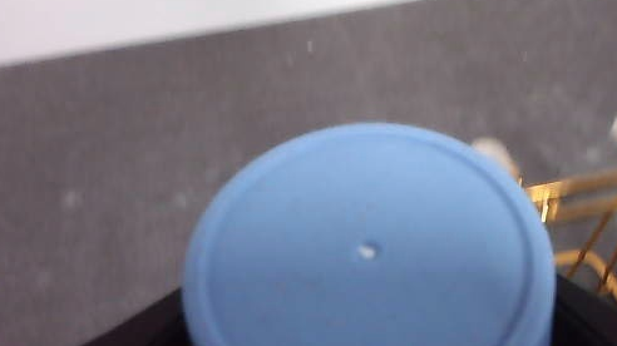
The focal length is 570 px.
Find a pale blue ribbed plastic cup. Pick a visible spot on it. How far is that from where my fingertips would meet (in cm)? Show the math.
Where the fingertips would meet: at (375, 277), depth ≈ 13.3 cm
Pale blue ribbed plastic cup: at (370, 275), depth ≈ 8.6 cm
Ahead = object depth - fingertip depth = 8.6 - 13.3 = -4.7 cm
Right of the fingertips ≈ -0.1 cm
Down from the fingertips ≈ -1.0 cm
Straight-line distance = sqrt(ahead^2 + right^2 + down^2) = sqrt((-4.7)^2 + (-0.1)^2 + (-1.0)^2) = 4.8 cm
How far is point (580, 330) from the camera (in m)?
0.097
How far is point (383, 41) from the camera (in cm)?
60.5
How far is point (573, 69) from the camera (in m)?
0.574
